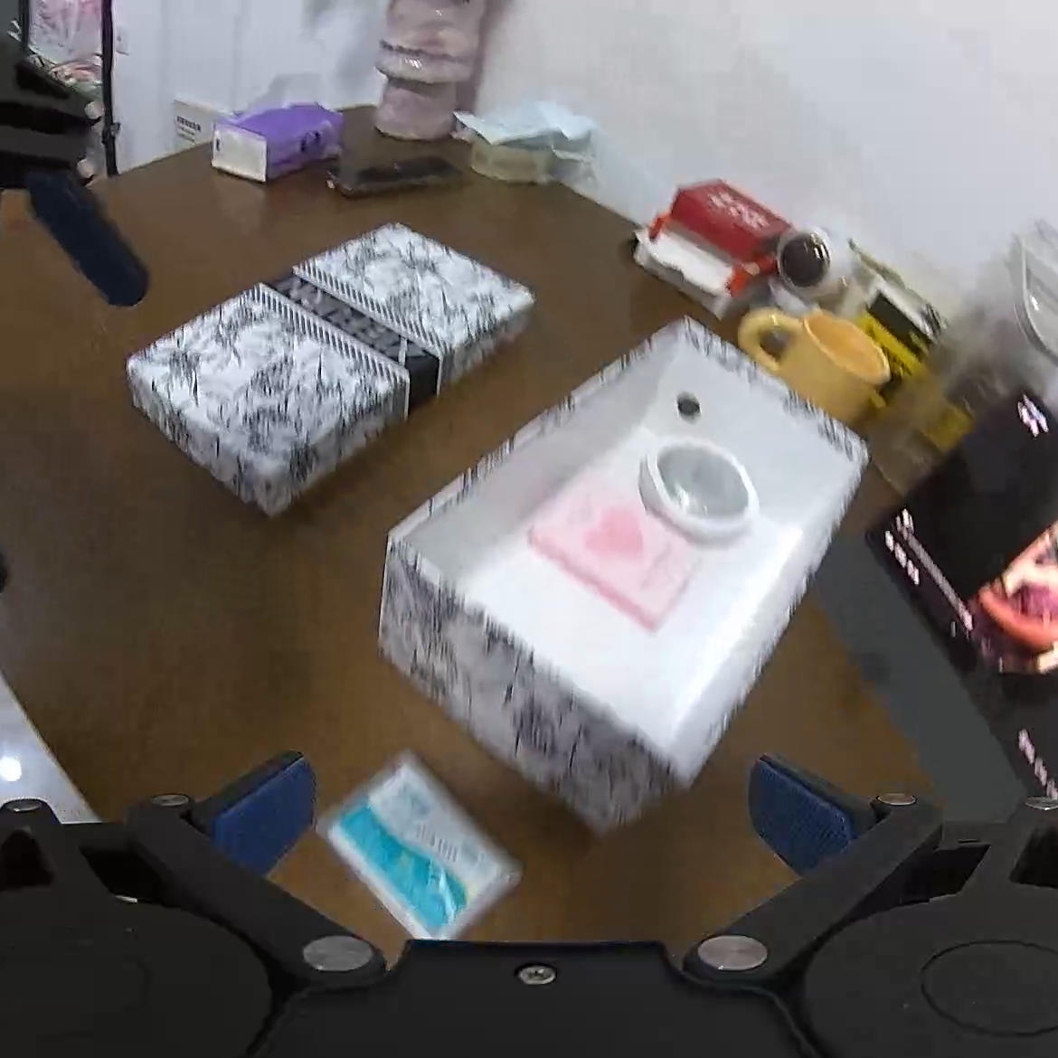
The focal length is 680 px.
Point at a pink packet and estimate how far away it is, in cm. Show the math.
Pixel: (595, 528)
Endpoints: (555, 498), (682, 589)
Size in the image = √((682 - 555)² + (589 - 498)²) = 156 px
Actual size ≈ 9.7 cm
Depth = focal length · actual size / size in the image = 680 · 9.7 / 156 = 42.3 cm
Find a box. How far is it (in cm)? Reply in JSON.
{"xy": [269, 390], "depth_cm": 38.6}
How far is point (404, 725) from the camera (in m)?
0.336
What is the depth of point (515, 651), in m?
0.261
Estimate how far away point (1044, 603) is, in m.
0.395
